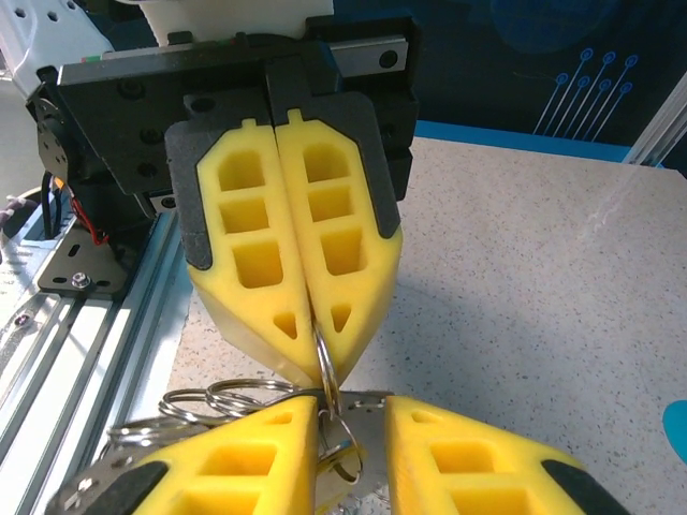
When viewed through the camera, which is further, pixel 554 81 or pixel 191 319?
pixel 554 81

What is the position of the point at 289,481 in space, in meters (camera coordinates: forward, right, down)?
(0.060, -0.008, 0.032)

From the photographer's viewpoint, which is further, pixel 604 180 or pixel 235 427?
pixel 604 180

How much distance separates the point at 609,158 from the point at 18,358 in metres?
0.836

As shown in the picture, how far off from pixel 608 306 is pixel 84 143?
510 mm

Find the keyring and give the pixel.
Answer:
(324, 359)

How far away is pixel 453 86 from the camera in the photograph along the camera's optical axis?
0.652 metres

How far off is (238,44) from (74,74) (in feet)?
0.140

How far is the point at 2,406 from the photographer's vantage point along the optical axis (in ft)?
0.936

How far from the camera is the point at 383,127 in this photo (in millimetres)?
147

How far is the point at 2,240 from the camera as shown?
38.2 centimetres

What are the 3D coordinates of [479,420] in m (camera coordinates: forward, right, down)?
(0.331, 0.106, 0.125)

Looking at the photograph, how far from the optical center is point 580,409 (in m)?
0.352

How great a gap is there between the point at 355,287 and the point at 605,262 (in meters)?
0.498

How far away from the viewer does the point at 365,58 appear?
0.129 metres

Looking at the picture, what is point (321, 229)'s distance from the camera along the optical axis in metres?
0.101

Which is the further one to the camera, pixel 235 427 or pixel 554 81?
pixel 554 81

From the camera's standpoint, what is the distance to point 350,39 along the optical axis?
12.6cm
